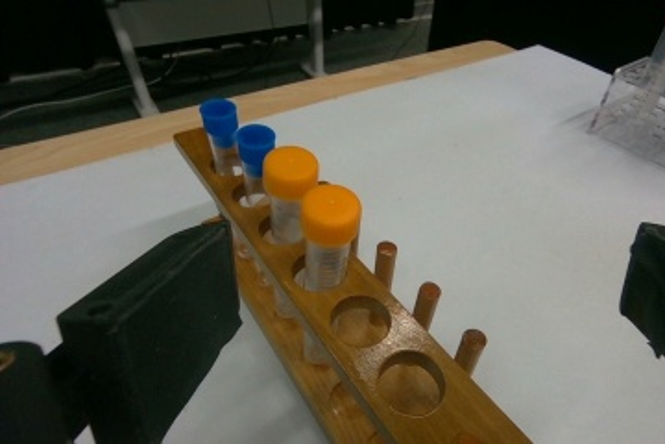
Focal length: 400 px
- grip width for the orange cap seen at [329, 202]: 2.0 cm.
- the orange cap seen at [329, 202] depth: 14.0 cm.
